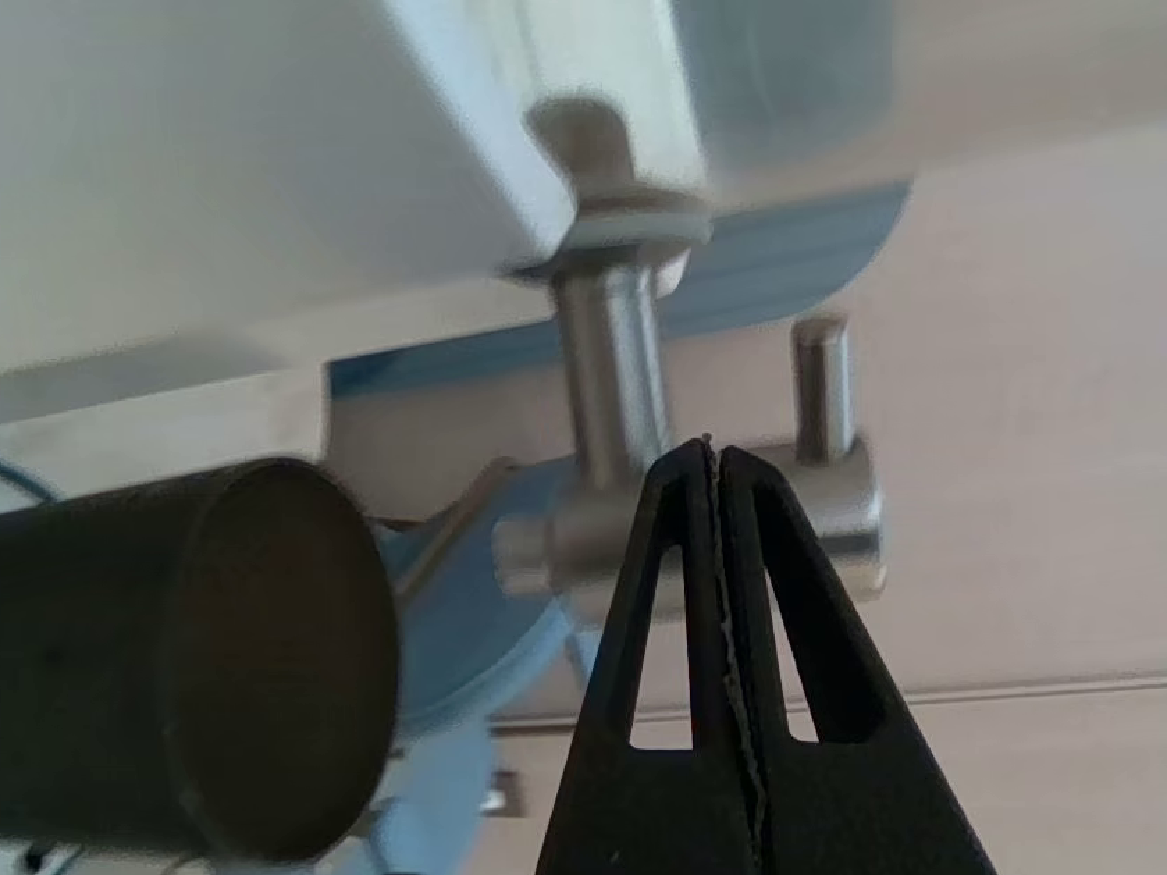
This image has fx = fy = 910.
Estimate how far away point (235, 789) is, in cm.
18.1
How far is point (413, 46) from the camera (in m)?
0.086
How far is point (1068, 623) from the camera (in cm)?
105.7
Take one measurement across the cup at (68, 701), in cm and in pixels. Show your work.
Physical span ≈ 6.6 cm
Opposite edges: (68, 500), (68, 845)
Span in the image = 845 − 500 = 345 px
